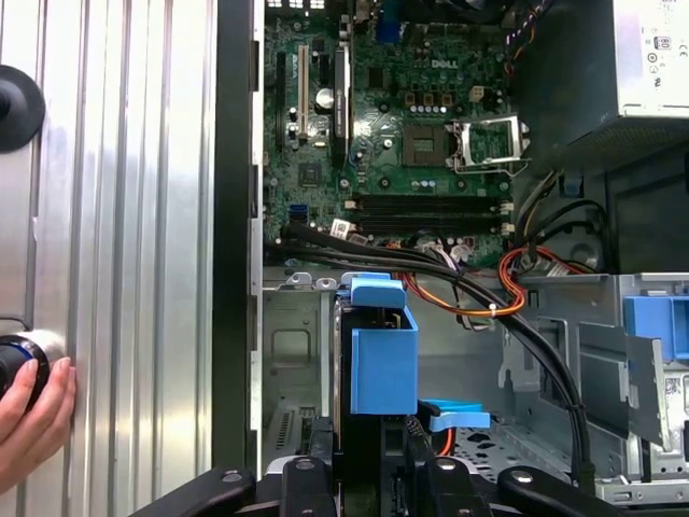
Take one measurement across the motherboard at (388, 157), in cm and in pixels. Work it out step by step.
Real size: about 20.8 cm
Edges: (387, 240), (390, 24)
Size in the image = sqrt((390 - 387)^2 + (240 - 24)^2) = 216 px
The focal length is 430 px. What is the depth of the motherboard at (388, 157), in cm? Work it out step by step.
Distance from the camera = focal length * real size / size in the image = 430 * 20.8 / 216 = 41.4 cm
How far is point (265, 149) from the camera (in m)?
0.402
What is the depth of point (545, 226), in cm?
40.4
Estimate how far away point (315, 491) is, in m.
0.094
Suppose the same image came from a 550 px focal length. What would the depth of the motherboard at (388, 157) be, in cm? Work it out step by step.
Distance from the camera = focal length * real size / size in the image = 550 * 20.8 / 216 = 53.0 cm
